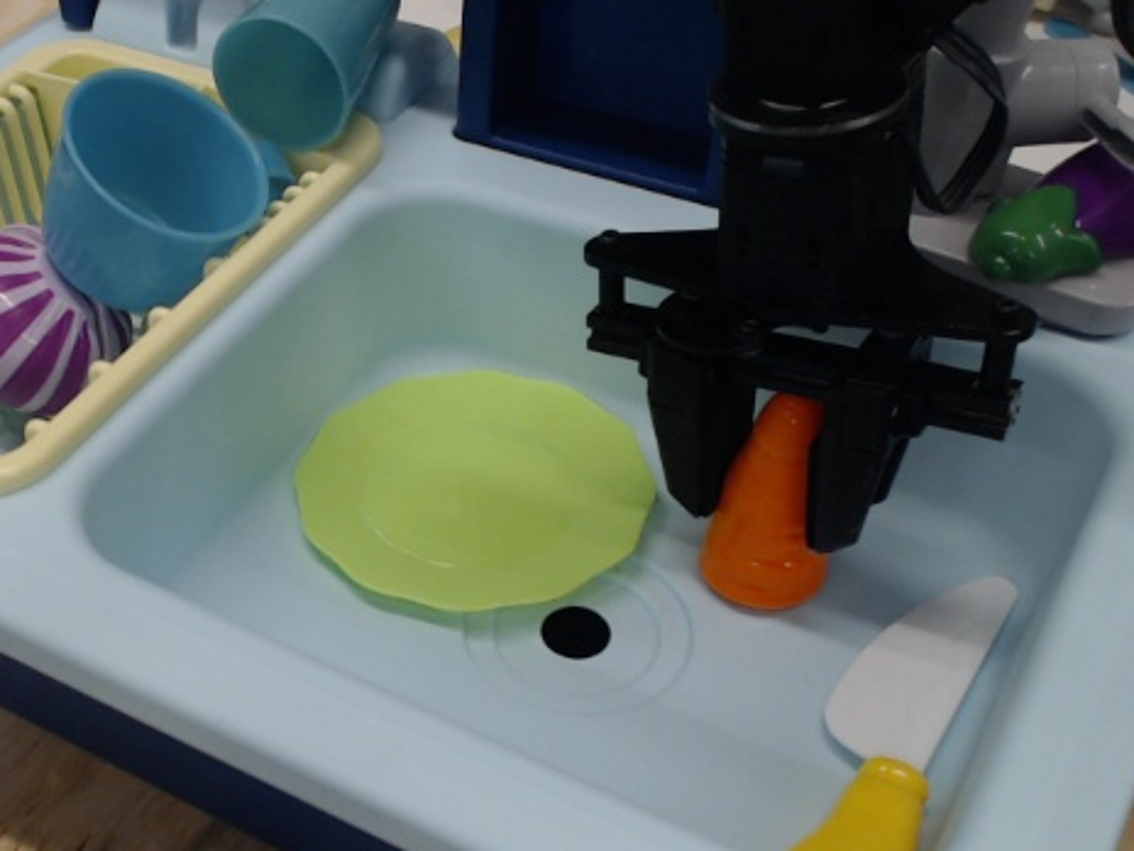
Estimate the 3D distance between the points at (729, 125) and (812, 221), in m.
0.03
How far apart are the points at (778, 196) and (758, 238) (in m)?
0.01
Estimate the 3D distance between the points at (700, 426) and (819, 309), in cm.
4.5
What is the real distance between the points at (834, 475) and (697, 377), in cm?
3.8
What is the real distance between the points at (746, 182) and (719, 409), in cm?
6.7
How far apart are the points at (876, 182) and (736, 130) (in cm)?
3.8
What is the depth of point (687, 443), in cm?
36.1
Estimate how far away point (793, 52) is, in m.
0.29
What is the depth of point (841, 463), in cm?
33.7
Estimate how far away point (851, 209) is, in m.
0.31
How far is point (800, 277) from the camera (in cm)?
31.8
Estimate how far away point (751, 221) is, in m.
0.32
